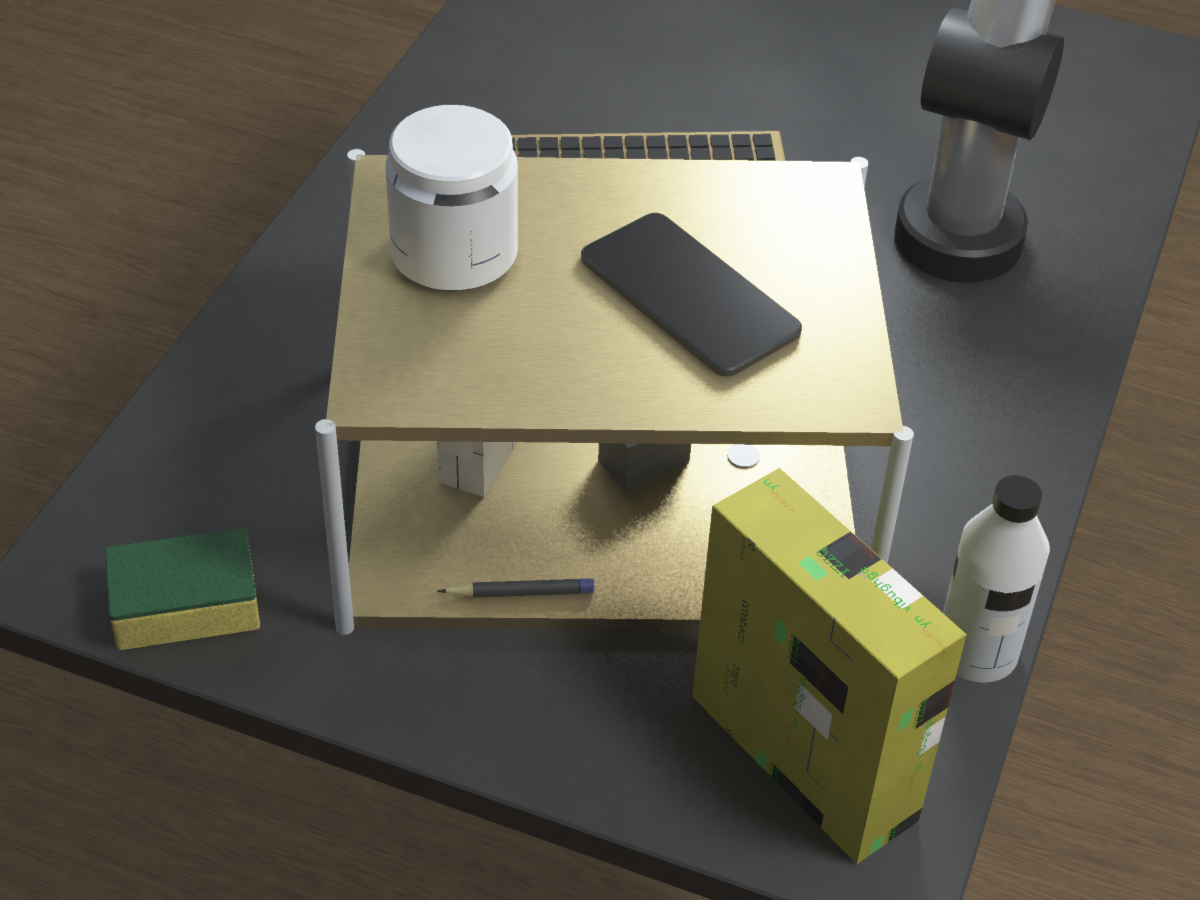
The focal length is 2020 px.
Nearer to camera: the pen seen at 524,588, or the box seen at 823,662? the box
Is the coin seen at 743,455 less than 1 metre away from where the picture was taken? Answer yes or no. no
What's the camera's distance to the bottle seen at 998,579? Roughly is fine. 1.3 metres
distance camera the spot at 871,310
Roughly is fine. 1.4 metres
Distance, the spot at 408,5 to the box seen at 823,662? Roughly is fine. 2.3 metres
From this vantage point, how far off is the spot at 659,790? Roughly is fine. 1.3 metres
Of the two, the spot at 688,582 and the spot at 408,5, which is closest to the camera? the spot at 688,582
